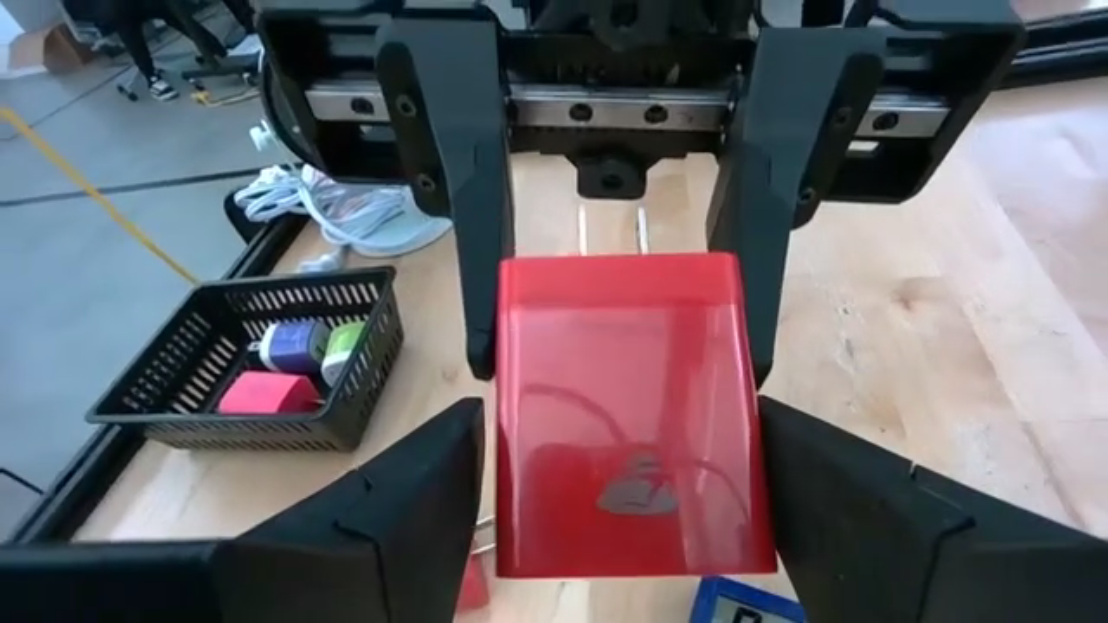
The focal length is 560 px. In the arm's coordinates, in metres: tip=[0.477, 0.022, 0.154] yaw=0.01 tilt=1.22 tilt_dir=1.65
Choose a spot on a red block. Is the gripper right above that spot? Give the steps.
Red block: pixel (627, 416)
Going straight down, the gripper lands at: (610, 415)
Offset right in the image ≈ 0.003 m
Offset up in the image ≈ -0.008 m
Image right, in the arm's axes = (cos(yaw), sin(yaw)) = (cos(0.01), sin(0.01)) = (1.000, 0.010)
Image up, in the arm's axes = (-sin(yaw), cos(yaw)) = (-0.010, 1.000)
Move = offset right * image right + offset up * image up = 0.003 * (1.000, 0.010) + (-0.008) * (-0.010, 1.000) = (0.003, -0.008) m
Goal = tip + move = (0.477, 0.022) + (0.003, -0.008) = (0.480, 0.014) m
Distance to move = sqrt(0.003^2 + (-0.008)^2) = 0.009 m
Lined up (within 0.02 m)? 0.009 < 0.02, so yes
